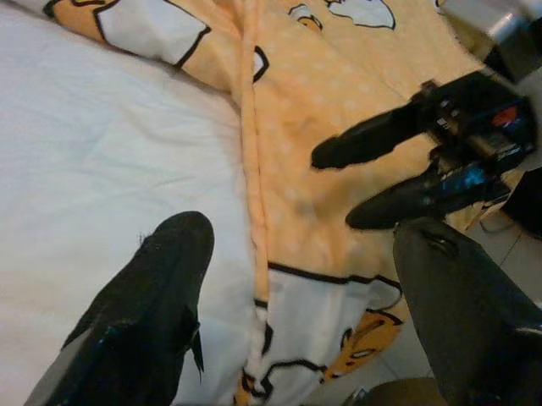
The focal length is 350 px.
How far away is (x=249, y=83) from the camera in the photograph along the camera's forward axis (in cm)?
31.5

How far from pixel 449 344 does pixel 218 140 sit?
0.260 meters

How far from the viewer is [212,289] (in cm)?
23.0

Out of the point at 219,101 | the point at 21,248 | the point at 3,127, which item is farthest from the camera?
the point at 219,101

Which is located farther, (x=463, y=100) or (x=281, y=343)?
(x=281, y=343)

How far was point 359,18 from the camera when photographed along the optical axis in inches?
19.10

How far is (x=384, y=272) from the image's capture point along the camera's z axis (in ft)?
0.993

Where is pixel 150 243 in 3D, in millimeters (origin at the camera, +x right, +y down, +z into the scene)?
(-30, 9, 84)

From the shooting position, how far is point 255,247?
0.256 m

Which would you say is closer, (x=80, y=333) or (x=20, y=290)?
(x=80, y=333)

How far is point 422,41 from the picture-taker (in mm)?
491

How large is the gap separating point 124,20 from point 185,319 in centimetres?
35.5

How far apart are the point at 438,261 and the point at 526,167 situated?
5.48 inches

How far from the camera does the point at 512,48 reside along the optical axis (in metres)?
0.134

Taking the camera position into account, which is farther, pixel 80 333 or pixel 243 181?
pixel 243 181

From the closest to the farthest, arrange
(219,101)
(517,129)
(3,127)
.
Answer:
1. (517,129)
2. (3,127)
3. (219,101)

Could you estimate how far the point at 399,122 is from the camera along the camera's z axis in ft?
0.716

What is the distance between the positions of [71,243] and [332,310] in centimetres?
19.7

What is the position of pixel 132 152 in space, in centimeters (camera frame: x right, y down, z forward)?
(-11.2, -4.1, 27.2)

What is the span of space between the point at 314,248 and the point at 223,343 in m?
0.098

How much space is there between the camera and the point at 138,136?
0.928 ft

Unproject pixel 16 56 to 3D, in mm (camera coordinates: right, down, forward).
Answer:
(-226, -131, 300)

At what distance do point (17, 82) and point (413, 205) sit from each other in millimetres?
320
